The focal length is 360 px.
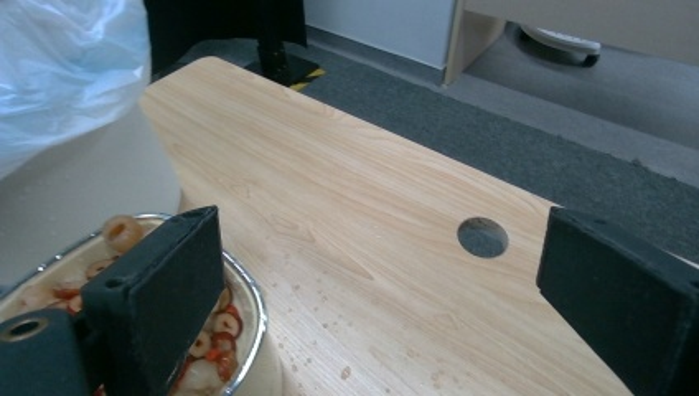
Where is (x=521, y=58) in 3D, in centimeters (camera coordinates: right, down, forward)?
(82.6, -66.4, 170.2)

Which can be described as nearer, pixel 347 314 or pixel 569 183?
pixel 347 314

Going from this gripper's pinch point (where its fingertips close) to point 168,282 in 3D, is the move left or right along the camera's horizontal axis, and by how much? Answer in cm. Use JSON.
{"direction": "left", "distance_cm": 4.3}

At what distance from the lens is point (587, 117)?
54.93 inches

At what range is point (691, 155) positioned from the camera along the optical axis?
124.3 cm

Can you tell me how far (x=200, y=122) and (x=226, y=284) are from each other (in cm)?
35.4

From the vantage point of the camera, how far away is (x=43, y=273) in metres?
0.205

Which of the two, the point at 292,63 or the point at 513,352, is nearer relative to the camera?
the point at 513,352

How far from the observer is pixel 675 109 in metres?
1.404

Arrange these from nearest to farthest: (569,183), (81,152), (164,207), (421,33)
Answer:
(81,152) → (164,207) → (569,183) → (421,33)

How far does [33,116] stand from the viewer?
7.46 inches

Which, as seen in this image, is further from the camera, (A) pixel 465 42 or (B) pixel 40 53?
(A) pixel 465 42

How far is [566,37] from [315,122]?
1.627m

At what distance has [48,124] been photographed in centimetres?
19.6

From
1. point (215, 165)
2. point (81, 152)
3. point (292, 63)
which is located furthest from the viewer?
point (292, 63)

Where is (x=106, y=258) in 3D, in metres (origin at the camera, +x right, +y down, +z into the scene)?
(-0.151, 0.038, 0.222)

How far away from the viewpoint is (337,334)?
303 mm

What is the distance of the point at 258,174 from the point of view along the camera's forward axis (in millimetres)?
432

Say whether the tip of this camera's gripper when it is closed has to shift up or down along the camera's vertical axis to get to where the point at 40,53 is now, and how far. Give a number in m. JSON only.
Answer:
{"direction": "up", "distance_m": 0.088}

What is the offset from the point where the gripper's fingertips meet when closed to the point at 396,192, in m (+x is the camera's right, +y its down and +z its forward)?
(0.045, -0.013, 0.291)

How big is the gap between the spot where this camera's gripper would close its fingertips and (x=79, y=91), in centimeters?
21.7

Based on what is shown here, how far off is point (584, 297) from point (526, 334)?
10.05 inches

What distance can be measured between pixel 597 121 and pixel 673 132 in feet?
0.822

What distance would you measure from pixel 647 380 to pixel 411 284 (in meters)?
0.270

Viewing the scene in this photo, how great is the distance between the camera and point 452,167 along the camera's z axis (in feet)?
1.391

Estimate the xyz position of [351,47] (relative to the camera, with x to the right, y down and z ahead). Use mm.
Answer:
(16, -747, 1776)

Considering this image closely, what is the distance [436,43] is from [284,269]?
4.613 ft
